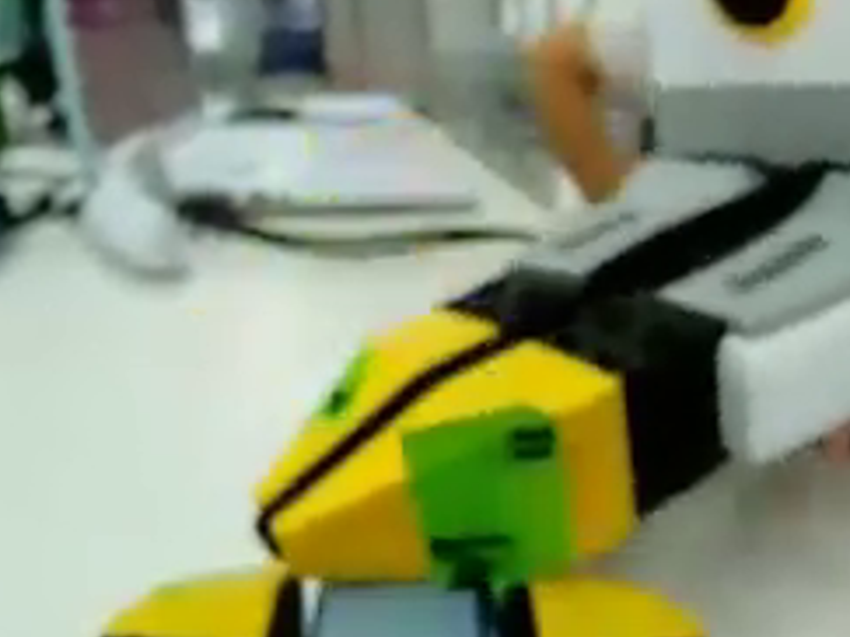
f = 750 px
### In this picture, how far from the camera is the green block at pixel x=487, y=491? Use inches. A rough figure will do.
4

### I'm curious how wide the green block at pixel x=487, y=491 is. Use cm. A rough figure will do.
2

